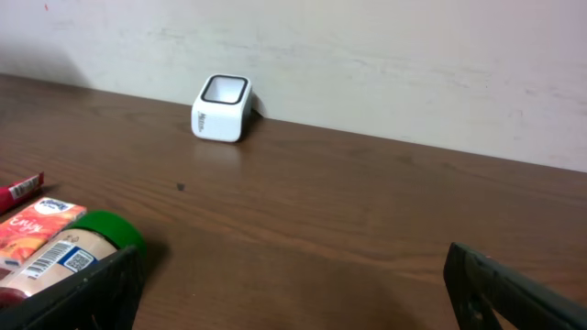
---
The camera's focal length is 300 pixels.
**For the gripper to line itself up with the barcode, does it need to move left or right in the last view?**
left

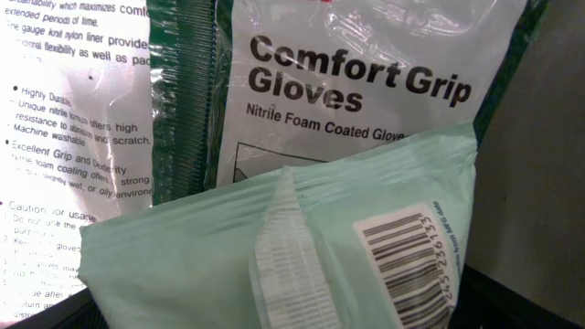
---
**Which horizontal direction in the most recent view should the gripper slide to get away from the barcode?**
left

